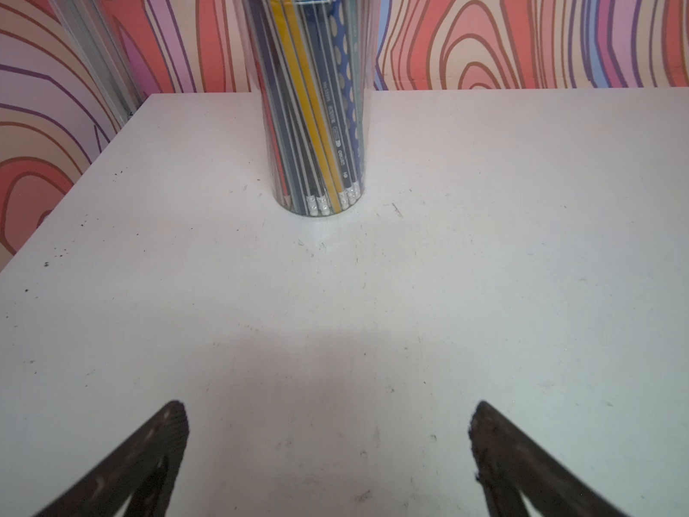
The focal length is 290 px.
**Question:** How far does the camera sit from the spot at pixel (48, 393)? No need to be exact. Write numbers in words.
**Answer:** fifteen centimetres

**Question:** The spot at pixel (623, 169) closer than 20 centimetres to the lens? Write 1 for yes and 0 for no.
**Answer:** 0

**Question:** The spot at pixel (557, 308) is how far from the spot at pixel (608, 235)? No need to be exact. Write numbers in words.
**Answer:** nine centimetres

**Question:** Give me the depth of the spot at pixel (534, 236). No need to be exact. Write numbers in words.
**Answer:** twenty-three centimetres

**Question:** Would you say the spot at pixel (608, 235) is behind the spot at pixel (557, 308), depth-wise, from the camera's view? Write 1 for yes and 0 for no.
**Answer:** 1

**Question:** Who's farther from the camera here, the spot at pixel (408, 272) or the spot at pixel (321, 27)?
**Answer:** the spot at pixel (408, 272)

